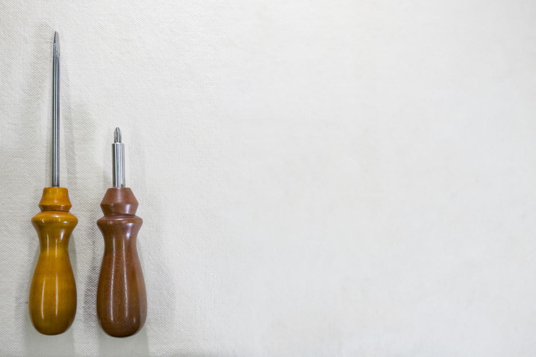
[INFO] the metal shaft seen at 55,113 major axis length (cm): 11.4
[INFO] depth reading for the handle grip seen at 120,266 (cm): 38.2
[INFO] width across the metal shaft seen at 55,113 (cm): 0.5
